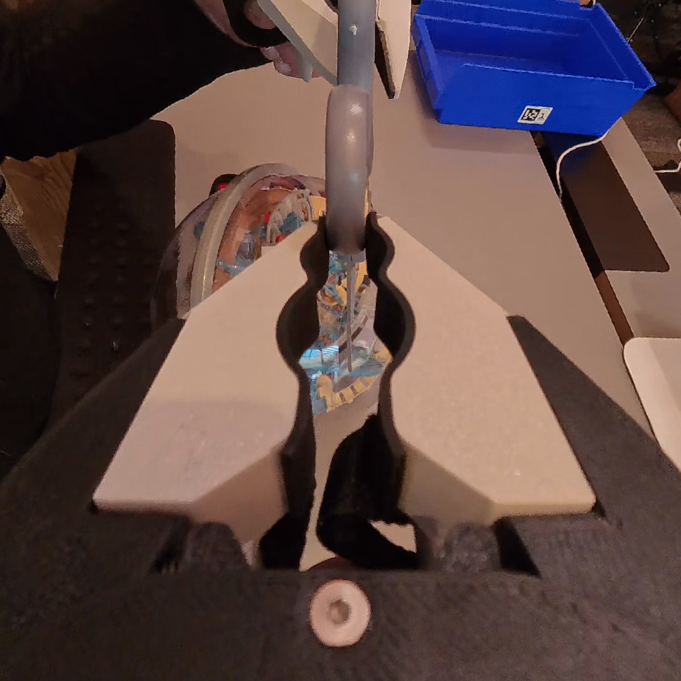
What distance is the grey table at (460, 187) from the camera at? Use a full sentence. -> The depth of the grey table at (460, 187) is 622 millimetres.
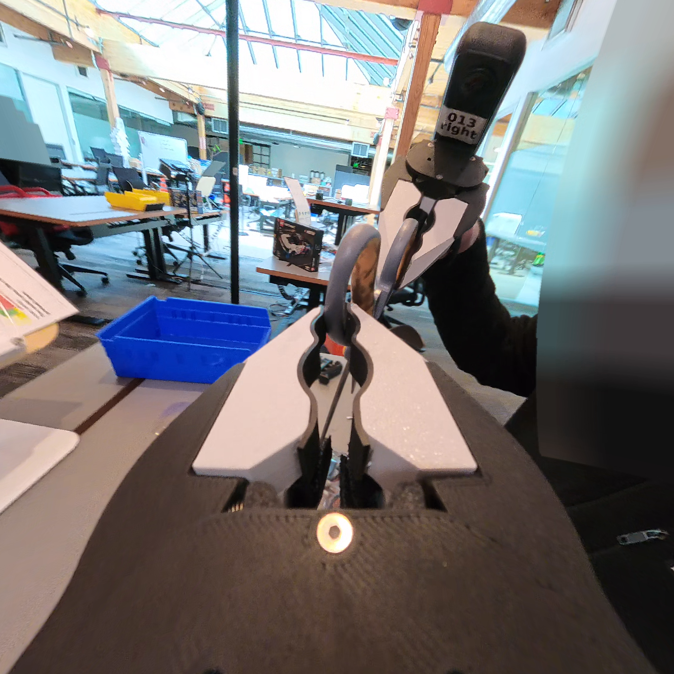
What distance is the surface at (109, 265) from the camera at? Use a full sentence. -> The depth of the surface at (109, 265) is 3177 millimetres.
